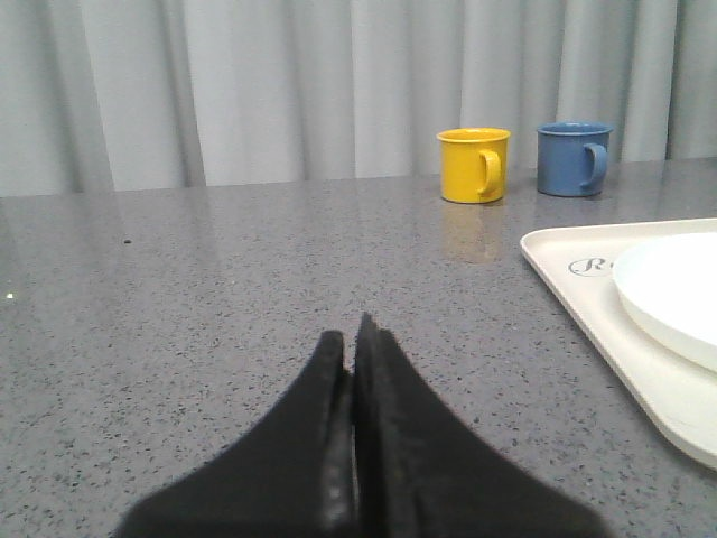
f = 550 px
In distance from the camera, the round white plate at (x=672, y=290) compared with the blue mug at (x=571, y=158) is closer.
To reach the yellow mug at (x=474, y=165), the round white plate at (x=672, y=290) would have to move horizontally in the image, toward the left.
Looking at the image, the round white plate at (x=672, y=290) is positioned relative to the blue mug at (x=571, y=158) in this vertical direction: down.
